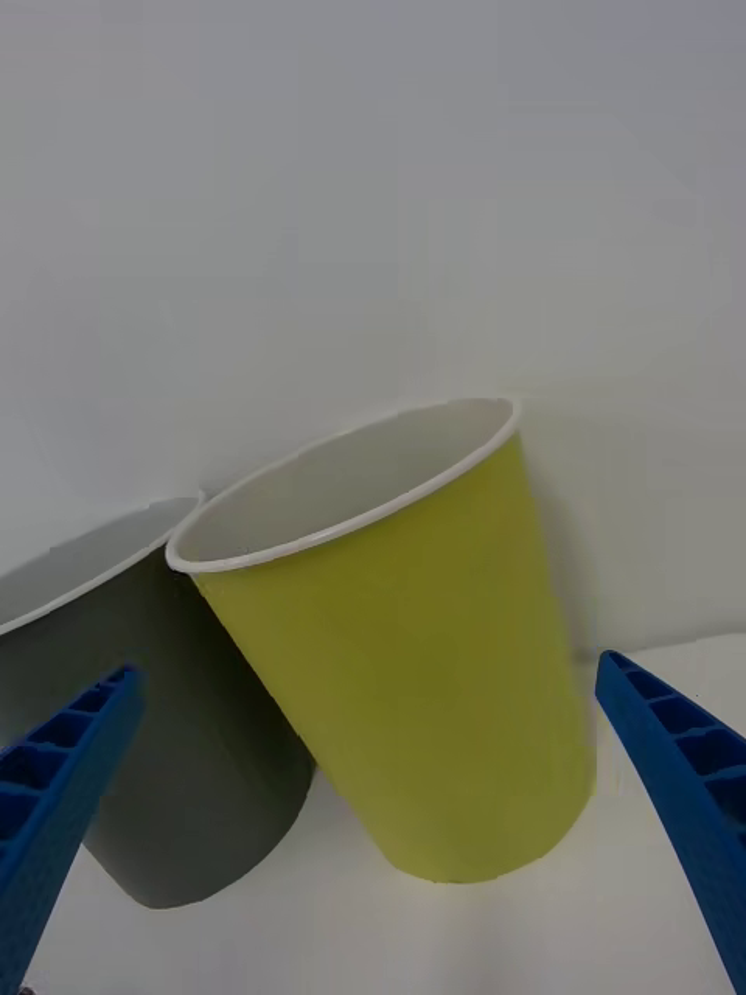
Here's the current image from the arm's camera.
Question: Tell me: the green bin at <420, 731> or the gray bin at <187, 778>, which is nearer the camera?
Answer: The green bin.

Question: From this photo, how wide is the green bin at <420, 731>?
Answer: About 0.166 m.

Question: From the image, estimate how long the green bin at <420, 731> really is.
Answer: About 0.282 m.

